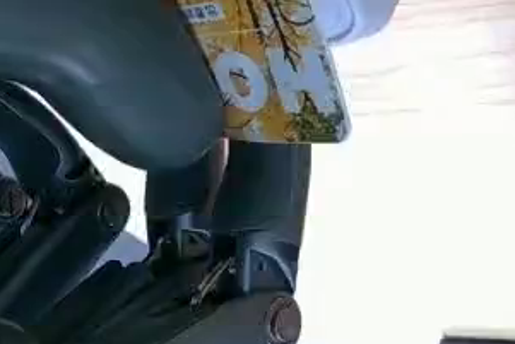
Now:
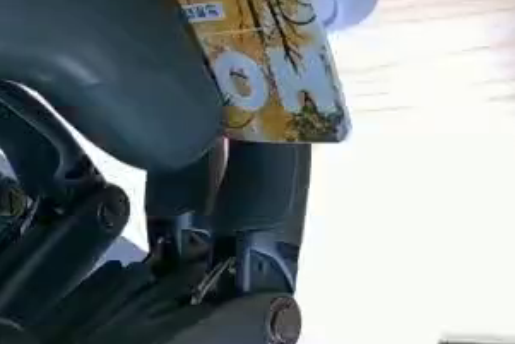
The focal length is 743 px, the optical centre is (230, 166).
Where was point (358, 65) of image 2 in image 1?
[365, 70]
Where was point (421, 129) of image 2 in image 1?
[430, 130]
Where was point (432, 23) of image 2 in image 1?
[443, 28]
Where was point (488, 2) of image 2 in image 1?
[499, 9]
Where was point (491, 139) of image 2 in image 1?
[499, 140]
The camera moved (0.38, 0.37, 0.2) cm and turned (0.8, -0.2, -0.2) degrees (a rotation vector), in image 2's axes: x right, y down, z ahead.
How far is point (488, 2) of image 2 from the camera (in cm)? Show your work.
Match in image 1: (499, 9)
Lens distortion: small
Corrected for the turn = (499, 9) rotated by (-0.8, 0.2, 0.2) degrees = (502, 21)
Parallax in y = 21 - 2 = 19 px
Pixels from centre = 21 - 166 = -145 px
Depth = (focal length * move down - pixels from centre * move ahead) / parallax = (743 * 0.37 - (-145) * 0.2) / 19 = (274.91 - (-29)) / 19 = 303.91 / 19 = 16.0 cm
